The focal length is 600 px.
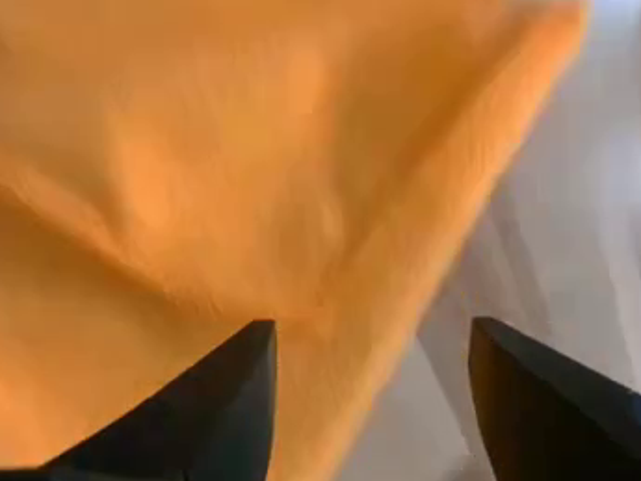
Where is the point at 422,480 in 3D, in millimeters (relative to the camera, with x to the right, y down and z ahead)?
(38, 89, 224)

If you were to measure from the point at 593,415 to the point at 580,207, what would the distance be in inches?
6.83

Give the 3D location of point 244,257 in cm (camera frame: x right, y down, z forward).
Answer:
(-2.1, 0.5, 16.5)

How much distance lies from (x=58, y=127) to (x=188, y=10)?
0.134 feet

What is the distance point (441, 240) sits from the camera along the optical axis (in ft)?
0.629

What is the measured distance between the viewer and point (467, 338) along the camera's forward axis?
216mm

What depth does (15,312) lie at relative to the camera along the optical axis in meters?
0.141

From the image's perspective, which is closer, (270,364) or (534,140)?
(270,364)

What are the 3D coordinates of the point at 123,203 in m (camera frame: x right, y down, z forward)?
(-0.048, -0.009, 0.146)

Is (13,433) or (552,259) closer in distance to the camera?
(13,433)

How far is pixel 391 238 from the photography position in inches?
7.29

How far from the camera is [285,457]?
18.5 cm

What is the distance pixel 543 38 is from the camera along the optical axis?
19.2 centimetres

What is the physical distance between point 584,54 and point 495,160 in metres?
0.052

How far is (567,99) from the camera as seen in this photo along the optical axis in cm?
20.8

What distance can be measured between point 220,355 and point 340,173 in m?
0.097

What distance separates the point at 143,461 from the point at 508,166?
0.171m

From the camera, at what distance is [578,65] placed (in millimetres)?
207

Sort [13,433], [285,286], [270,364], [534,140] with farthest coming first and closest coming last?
[534,140], [285,286], [13,433], [270,364]

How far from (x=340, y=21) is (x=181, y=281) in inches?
3.19

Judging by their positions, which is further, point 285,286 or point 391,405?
point 391,405

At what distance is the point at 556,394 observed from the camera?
74 mm

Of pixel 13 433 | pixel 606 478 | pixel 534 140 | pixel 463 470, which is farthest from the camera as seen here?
pixel 463 470
